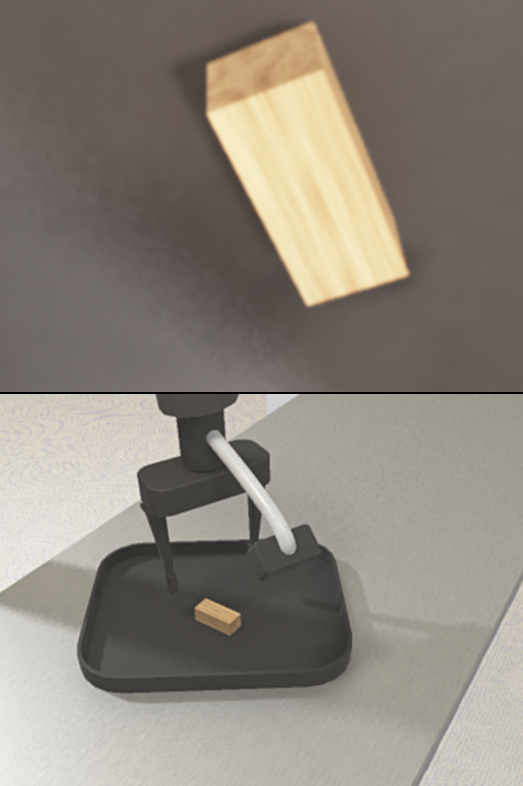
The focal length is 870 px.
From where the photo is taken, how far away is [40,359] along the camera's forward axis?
0.647 ft

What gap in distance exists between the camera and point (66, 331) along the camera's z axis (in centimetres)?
19.2

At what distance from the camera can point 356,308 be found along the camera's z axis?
191 mm

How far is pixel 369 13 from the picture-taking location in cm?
14.9

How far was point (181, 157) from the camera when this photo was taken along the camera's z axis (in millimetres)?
165

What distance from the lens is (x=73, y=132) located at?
0.525ft
